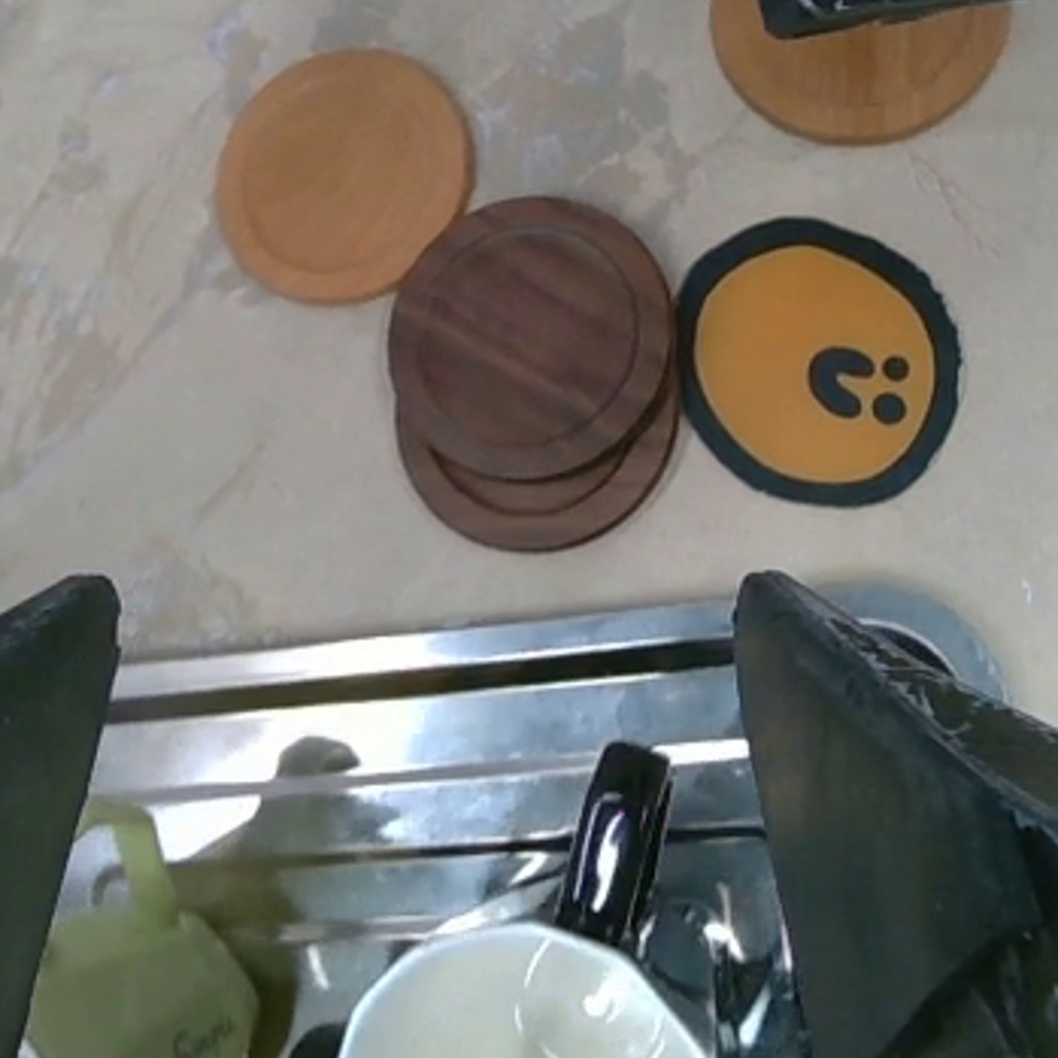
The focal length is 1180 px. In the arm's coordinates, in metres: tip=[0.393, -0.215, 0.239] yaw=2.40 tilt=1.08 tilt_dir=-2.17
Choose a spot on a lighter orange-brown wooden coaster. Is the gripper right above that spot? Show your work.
Lighter orange-brown wooden coaster: at (344, 174)
Spot straight below the gripper: (644, 645)
Gap right in the image ≈ -0.095 m
Gap up in the image ≈ 0.157 m
Image right, in the arm's axes = (cos(yaw), sin(yaw)) = (cos(2.40), sin(2.40)) = (-0.737, 0.675)
Image up, in the arm's axes = (-sin(yaw), cos(yaw)) = (-0.675, -0.737)
Move = gap right * image right + gap up * image up = -0.095 * (-0.737, 0.675) + 0.157 * (-0.675, -0.737) = (-0.036, -0.180) m
Target = tip + move = (0.393, -0.215) + (-0.036, -0.180) = (0.357, -0.395) m
Distance to move = sqrt((-0.036)^2 + (-0.180)^2) = 0.184 m
Lined up (within 0.02 m)? 0.184 >= 0.02, so no
